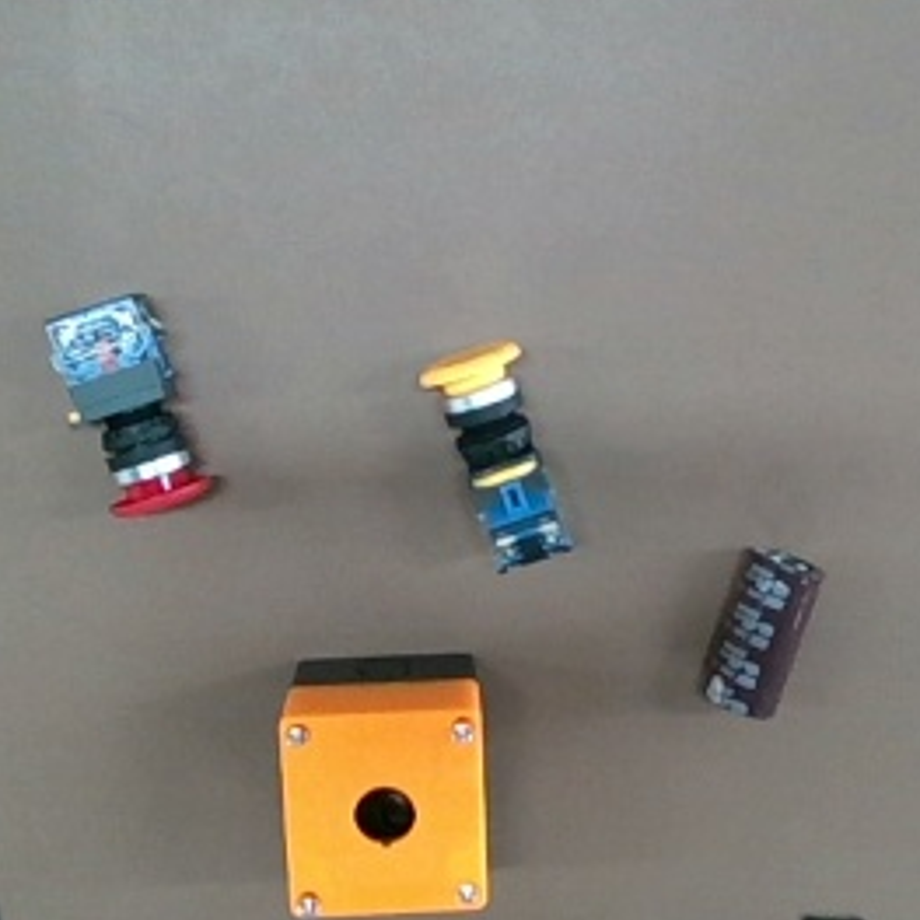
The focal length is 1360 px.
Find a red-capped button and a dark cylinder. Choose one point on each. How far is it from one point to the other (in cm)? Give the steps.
Red-capped button: pixel (127, 418), depth ≈ 49.3 cm
Dark cylinder: pixel (764, 627), depth ≈ 52.0 cm
Gap in the image plane ≈ 25.0 cm
Depth gap = 52.0 - 49.3 = 2.7 cm
Distance = √(gap in the image plane² + depth gap²) = √(25.0² + 2.7²) = 25.1 cm
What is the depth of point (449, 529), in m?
0.532
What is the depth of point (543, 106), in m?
0.501
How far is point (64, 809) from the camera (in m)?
0.547
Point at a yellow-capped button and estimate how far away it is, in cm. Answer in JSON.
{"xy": [501, 463], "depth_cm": 49.7}
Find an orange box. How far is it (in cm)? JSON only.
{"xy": [383, 792], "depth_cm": 50.6}
